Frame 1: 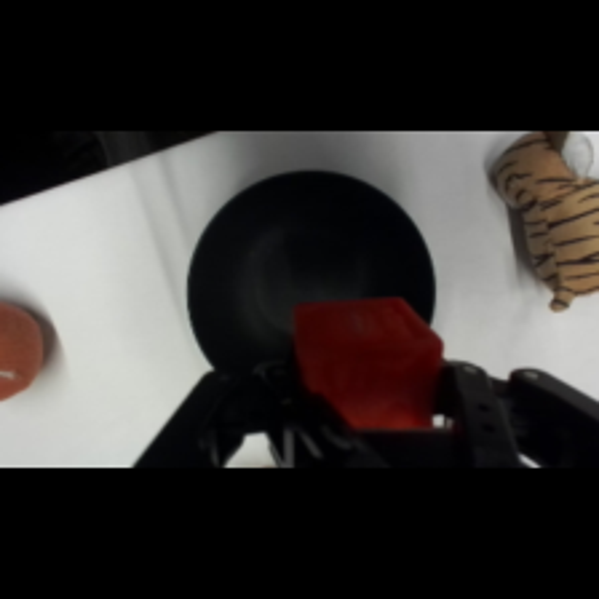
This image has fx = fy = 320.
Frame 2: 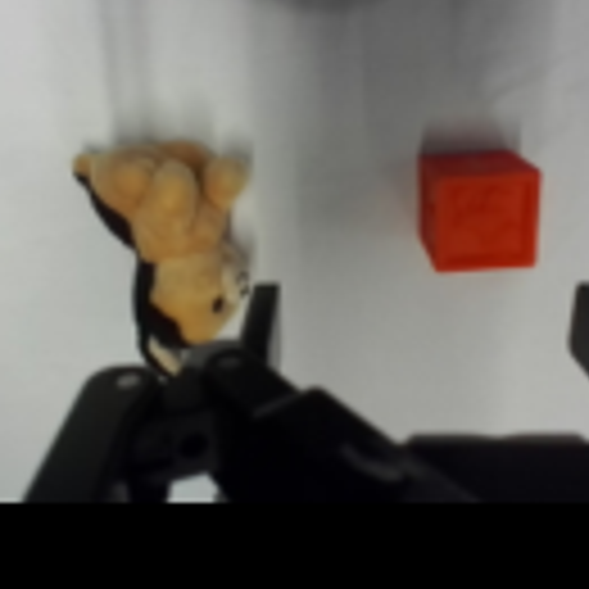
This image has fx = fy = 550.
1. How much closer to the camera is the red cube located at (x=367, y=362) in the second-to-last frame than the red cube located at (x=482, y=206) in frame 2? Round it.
7 inches
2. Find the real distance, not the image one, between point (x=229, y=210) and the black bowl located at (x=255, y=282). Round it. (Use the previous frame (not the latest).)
3 inches
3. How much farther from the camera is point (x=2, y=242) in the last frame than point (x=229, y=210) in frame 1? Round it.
5 inches
